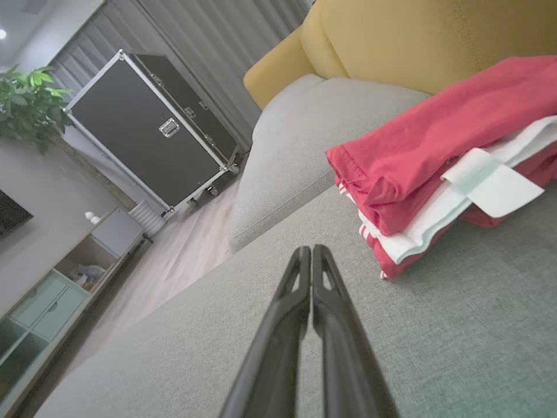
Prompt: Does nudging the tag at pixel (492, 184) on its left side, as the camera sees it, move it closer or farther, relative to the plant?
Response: farther

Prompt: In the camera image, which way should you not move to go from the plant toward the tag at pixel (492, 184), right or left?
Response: left

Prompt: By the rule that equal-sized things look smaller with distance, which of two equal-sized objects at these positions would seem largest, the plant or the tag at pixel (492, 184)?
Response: the tag

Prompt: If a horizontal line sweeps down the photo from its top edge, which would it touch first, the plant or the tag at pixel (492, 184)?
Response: the plant

